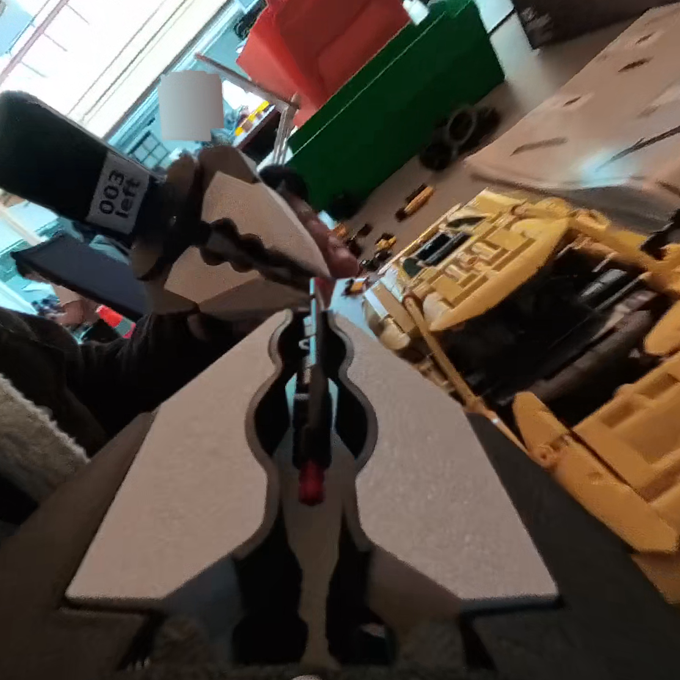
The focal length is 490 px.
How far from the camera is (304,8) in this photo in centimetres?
105.0

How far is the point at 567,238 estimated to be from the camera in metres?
0.240

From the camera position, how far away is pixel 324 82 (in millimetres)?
1113

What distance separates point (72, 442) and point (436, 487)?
34.6 centimetres

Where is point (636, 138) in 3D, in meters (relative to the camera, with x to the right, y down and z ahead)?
(0.180, -0.121, 0.321)

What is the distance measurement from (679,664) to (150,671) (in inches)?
2.36

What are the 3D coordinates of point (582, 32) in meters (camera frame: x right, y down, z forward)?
(0.244, -0.309, 0.538)

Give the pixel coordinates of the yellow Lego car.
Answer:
(619,386)

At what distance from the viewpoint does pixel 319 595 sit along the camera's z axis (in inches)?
9.36

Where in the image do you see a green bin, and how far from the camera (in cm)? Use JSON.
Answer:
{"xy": [396, 113], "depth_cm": 61.6}

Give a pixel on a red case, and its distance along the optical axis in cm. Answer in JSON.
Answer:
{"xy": [327, 5], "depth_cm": 106.4}

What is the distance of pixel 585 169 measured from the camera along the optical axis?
0.343 meters

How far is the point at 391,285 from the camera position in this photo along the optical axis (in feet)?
1.024

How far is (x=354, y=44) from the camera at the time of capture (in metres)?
1.101

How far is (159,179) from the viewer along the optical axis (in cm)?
28.6
